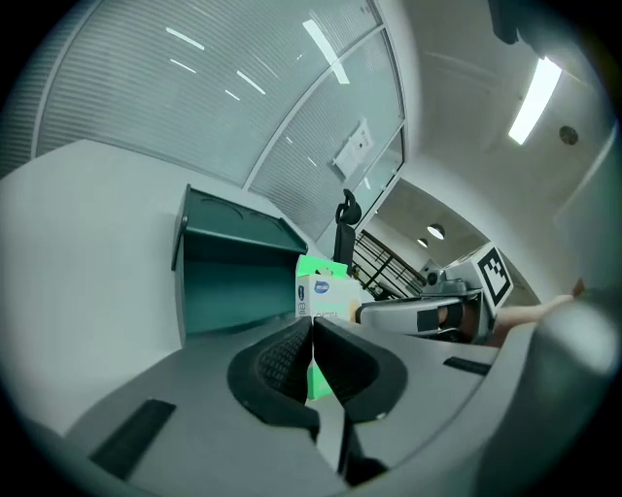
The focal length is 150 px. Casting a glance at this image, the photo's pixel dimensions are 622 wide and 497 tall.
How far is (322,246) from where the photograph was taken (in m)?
2.003

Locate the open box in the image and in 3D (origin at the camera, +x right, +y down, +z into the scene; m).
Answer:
(234, 282), at (-0.119, 0.054, 0.206)

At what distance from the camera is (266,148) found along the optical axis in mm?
707

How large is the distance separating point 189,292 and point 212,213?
0.134 metres

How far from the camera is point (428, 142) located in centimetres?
203.0

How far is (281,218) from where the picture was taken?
397mm

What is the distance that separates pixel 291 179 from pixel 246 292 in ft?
3.158

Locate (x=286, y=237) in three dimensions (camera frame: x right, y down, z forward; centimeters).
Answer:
(-5.9, -2.4, 32.7)

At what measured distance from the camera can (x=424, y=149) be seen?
2.085 meters

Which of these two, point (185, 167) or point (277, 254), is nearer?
point (277, 254)

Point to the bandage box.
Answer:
[325,286]

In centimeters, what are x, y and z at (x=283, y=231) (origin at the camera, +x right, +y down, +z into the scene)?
(-7.0, -3.9, 34.6)

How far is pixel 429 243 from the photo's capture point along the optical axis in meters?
3.545

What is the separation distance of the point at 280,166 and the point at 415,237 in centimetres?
433.3

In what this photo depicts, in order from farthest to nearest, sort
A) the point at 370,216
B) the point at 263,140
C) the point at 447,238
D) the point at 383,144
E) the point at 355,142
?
the point at 447,238 → the point at 370,216 → the point at 383,144 → the point at 355,142 → the point at 263,140

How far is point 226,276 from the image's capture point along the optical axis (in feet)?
0.678

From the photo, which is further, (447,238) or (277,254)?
(447,238)

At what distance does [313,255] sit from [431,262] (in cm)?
444.5

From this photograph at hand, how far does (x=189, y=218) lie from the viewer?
15.9 centimetres
